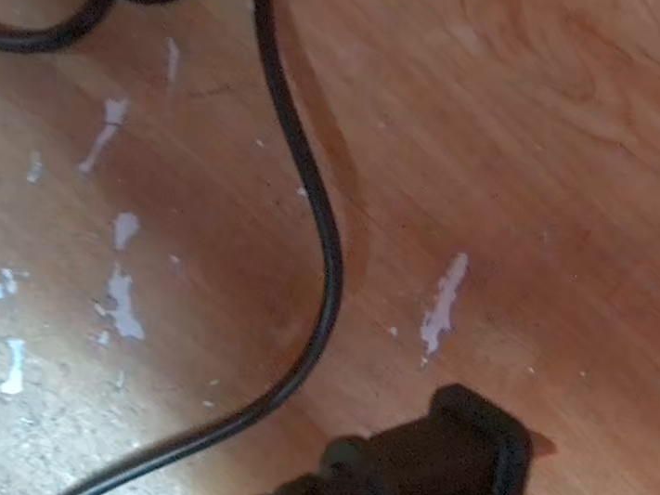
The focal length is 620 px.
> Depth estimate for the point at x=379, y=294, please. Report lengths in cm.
Approx. 17.8 cm
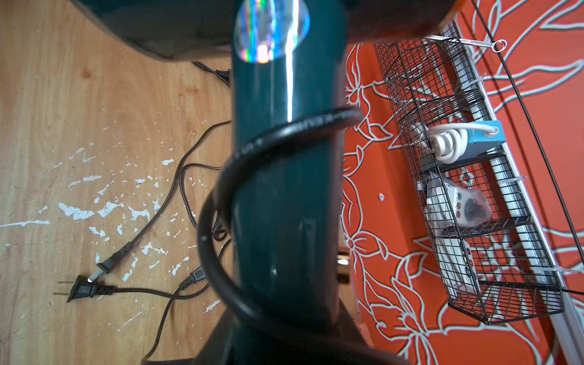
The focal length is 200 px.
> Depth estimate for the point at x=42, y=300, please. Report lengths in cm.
Approx. 24.9 cm
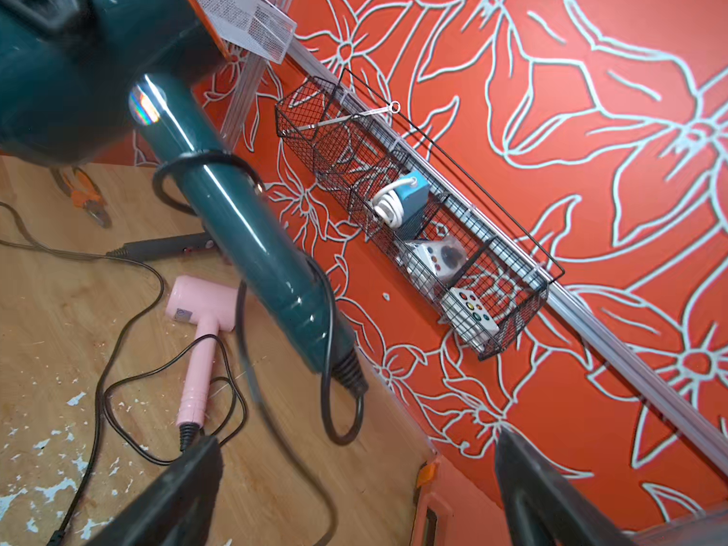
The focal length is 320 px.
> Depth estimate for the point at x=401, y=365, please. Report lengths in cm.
Approx. 74.6 cm
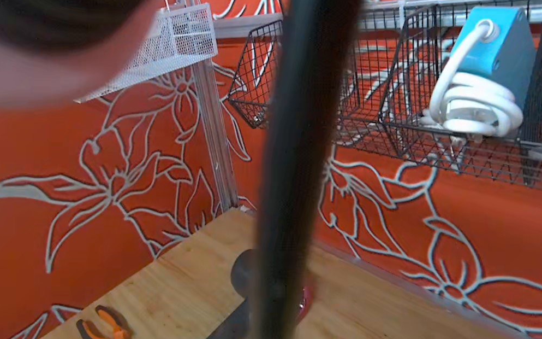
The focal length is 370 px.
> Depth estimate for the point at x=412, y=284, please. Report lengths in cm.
Approx. 62.2 cm
